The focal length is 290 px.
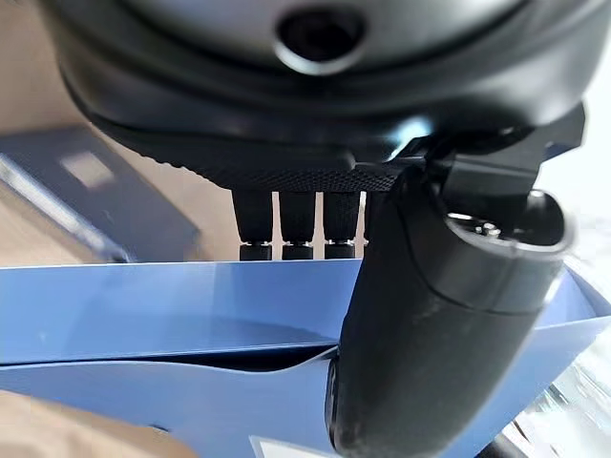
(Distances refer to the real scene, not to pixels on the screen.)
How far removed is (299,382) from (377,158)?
8.3 cm

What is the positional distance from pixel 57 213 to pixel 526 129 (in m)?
0.51

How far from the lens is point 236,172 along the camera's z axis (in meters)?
0.08

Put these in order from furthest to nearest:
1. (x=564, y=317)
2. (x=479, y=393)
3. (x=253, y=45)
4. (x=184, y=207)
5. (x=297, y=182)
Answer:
(x=184, y=207) > (x=564, y=317) > (x=297, y=182) > (x=479, y=393) > (x=253, y=45)

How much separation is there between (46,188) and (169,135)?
0.45 m

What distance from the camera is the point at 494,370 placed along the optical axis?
6.4 cm

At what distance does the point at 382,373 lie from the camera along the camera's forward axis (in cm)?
7.0

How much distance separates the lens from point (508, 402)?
159mm

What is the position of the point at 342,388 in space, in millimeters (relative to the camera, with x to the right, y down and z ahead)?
(7, 42, 82)

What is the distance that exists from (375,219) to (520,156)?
0.03 m

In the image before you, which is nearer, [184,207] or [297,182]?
[297,182]

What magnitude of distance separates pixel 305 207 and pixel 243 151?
0.07m

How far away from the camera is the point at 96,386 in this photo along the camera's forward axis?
4.07 inches

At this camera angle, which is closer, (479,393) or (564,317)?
(479,393)

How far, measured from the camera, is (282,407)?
0.396 feet

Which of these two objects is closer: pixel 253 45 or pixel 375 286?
pixel 253 45

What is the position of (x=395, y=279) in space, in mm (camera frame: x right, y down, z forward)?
(16, 8, 62)

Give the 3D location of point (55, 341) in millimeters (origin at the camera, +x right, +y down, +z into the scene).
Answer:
(-85, 33, 94)

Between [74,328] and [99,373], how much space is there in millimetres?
18

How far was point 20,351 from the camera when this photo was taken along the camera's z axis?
0.09m

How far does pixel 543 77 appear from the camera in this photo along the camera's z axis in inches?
1.79

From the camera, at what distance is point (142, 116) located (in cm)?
5.7

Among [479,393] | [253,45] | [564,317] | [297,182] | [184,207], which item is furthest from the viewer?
[184,207]
